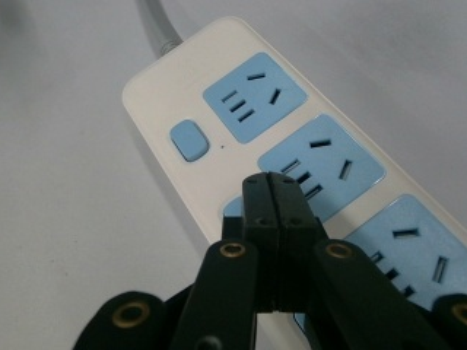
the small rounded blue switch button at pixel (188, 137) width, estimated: 0.012 meters
